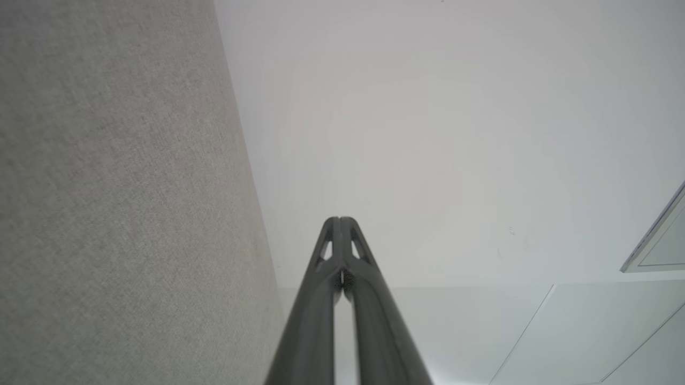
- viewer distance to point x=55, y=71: 0.117 m
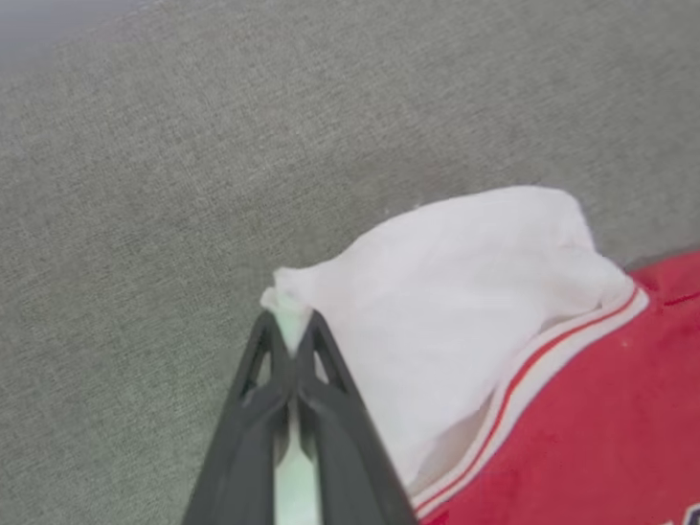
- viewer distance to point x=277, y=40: 0.187 m
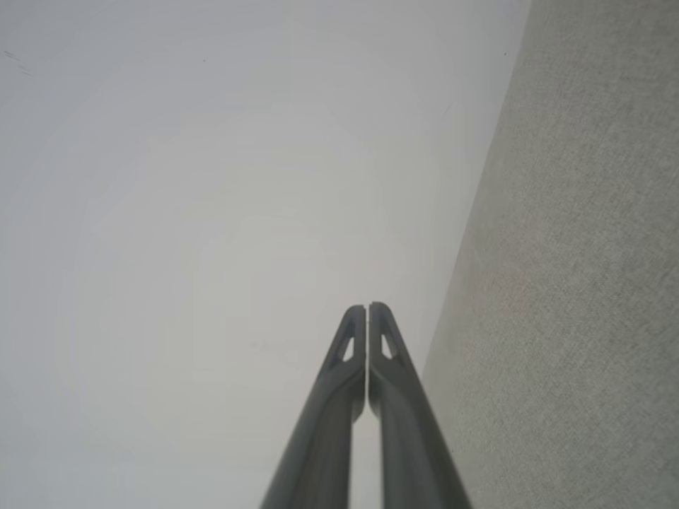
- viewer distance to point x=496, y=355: 0.268 m
